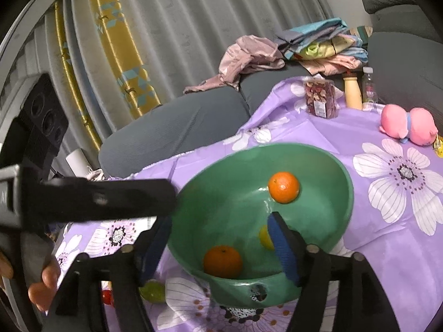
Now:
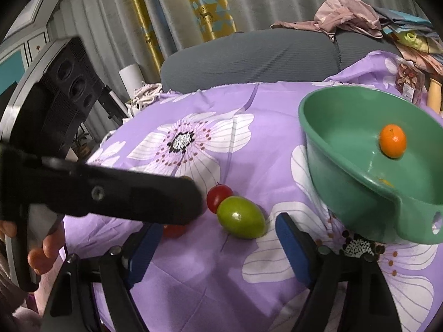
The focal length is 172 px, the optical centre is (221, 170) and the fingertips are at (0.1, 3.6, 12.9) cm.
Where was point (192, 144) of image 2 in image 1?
[125, 237]
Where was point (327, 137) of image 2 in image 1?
[224, 204]
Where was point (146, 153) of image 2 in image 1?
[96, 248]
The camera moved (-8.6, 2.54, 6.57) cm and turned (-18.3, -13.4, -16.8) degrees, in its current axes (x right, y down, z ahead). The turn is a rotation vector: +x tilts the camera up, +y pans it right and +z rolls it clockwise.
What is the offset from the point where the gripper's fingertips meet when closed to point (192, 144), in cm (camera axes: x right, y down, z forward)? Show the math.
Same point in image 1: (125, 237)
Lens distortion: too large to triangulate
Estimated depth ~ 27.4 cm
Right of the camera ~ -4.7 cm
Down from the camera ~ -4.4 cm
From the fingertips = (right, down, depth) - fingertips = (-4.7, -4.4, 27.4) - (0.1, 3.6, 12.9) = (-4.8, -8.0, 14.5) cm
Between the fingers? no
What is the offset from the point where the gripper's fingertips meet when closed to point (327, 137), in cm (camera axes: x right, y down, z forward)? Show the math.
Same point in image 1: (224, 204)
Lens distortion: too large to triangulate
Estimated depth ~ 19.1 cm
Right of the camera ~ 13.9 cm
Down from the camera ~ -4.4 cm
From the fingertips = (right, down, depth) - fingertips = (13.9, -4.4, 19.1) - (0.1, 3.6, 12.9) = (13.8, -8.0, 6.2) cm
Between the fingers? no
